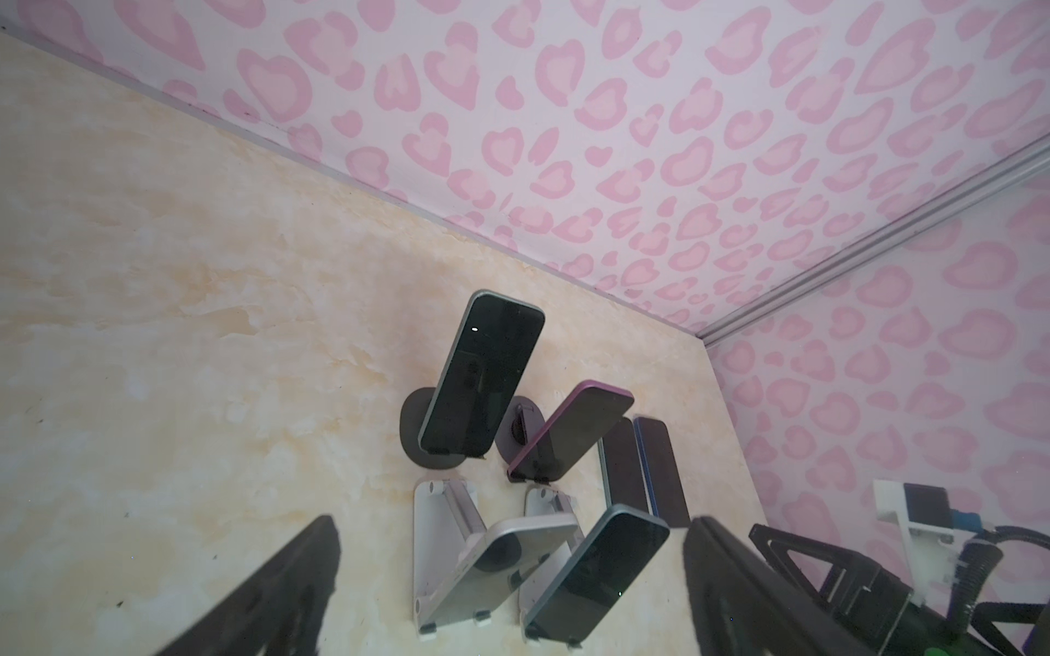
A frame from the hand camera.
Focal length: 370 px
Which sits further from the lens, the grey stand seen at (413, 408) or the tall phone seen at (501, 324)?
grey stand
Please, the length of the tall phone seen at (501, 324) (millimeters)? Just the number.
145
